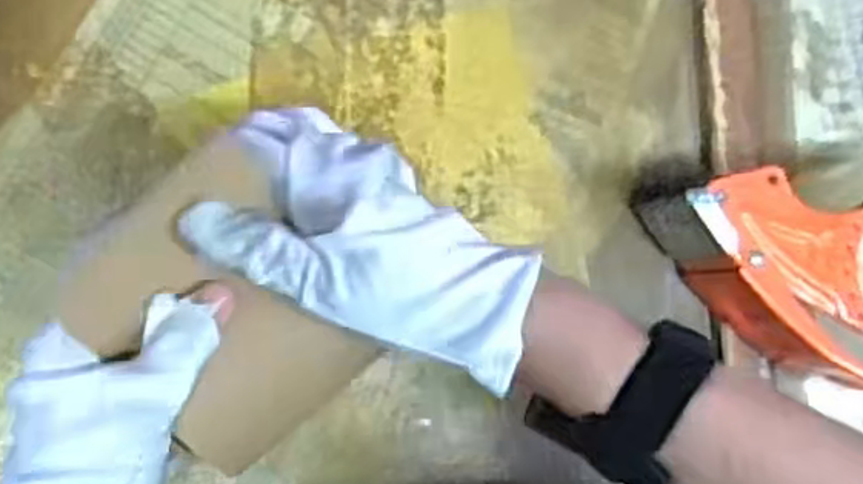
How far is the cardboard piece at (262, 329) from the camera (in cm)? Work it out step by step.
Endpoints: (138, 201), (324, 408)
True size ≈ 11.2 cm
Size in pixels = √((324 − 138)² + (408 − 201)²) = 278 px
Focal length ≈ 990 px
Depth = focal length × true size / size in pixels = 990 × 11.2 / 278 = 39.9 cm
